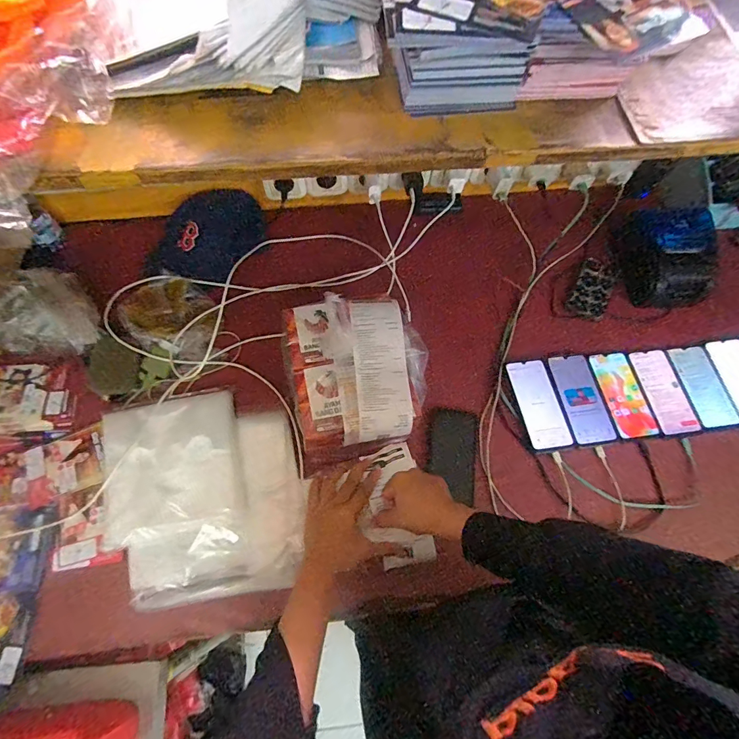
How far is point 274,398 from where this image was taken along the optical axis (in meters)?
0.687

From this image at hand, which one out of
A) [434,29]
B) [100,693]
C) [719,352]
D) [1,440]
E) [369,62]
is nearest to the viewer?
[434,29]

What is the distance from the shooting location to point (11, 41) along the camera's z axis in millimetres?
320

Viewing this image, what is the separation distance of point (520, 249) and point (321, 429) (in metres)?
0.555

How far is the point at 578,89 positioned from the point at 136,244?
0.835m

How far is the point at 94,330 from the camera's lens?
66.3 cm

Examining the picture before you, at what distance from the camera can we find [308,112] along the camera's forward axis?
372 mm

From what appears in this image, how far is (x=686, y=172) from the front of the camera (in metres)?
0.859

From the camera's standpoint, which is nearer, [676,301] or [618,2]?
[618,2]

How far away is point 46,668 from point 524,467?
77.0 centimetres

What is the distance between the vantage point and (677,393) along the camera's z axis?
750 mm

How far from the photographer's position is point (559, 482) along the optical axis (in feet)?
2.194

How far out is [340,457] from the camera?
0.621 meters

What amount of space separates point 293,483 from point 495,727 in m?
0.426

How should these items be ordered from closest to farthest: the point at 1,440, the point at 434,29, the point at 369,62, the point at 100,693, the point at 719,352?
the point at 434,29
the point at 369,62
the point at 100,693
the point at 1,440
the point at 719,352

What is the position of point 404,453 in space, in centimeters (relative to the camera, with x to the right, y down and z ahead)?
(5.1, 13.1, 61.2)

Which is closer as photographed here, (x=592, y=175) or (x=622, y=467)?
(x=622, y=467)

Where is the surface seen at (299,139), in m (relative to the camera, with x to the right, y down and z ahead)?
(-0.064, -0.205, 0.361)

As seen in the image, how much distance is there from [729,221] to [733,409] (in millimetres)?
442

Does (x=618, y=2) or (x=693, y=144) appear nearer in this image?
(x=618, y=2)

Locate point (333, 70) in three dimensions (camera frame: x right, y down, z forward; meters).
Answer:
(-0.036, -0.285, 0.387)

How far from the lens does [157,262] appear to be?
85.6 centimetres

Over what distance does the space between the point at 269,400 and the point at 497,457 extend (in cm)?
39.9
